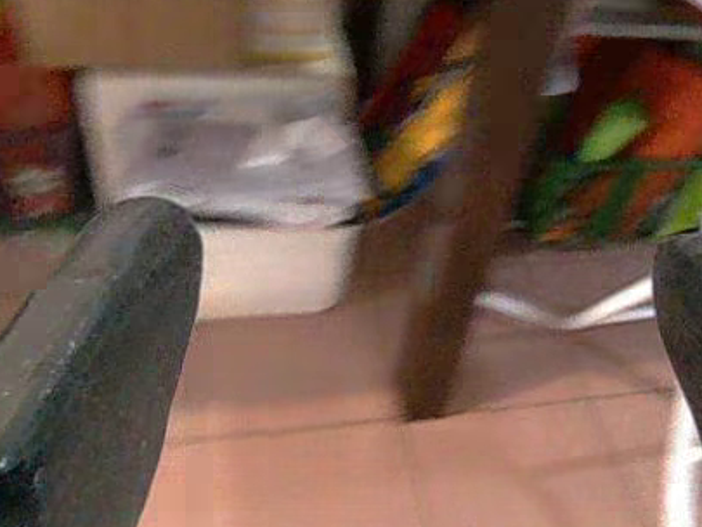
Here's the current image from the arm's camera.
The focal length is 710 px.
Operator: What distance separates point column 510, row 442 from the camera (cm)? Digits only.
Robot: 94.0
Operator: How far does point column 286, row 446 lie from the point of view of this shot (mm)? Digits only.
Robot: 919
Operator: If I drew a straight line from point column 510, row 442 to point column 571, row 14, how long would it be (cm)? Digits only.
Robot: 59.7
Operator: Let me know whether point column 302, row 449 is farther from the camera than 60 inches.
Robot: no
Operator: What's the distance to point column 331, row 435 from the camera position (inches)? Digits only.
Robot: 36.6
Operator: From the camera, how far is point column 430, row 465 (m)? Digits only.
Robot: 0.914
